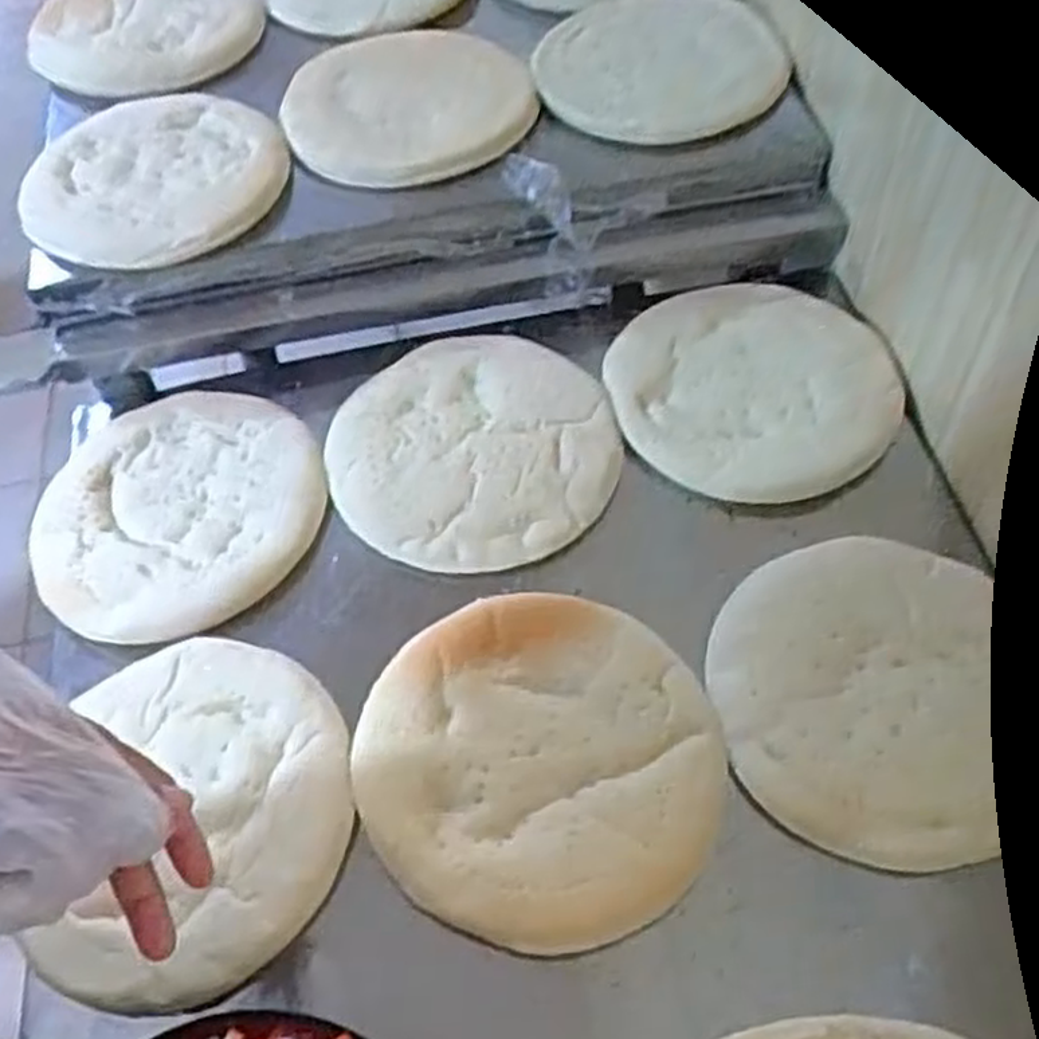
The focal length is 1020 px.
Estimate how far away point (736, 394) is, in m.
0.70
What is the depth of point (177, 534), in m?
0.68
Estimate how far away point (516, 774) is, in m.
0.56
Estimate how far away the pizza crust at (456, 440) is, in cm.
69.1
